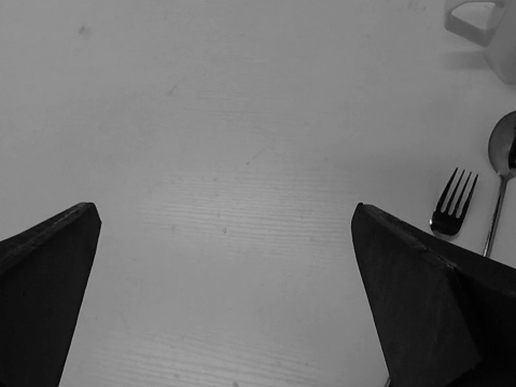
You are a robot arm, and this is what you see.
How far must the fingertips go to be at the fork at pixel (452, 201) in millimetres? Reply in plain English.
Looks like 276 mm.

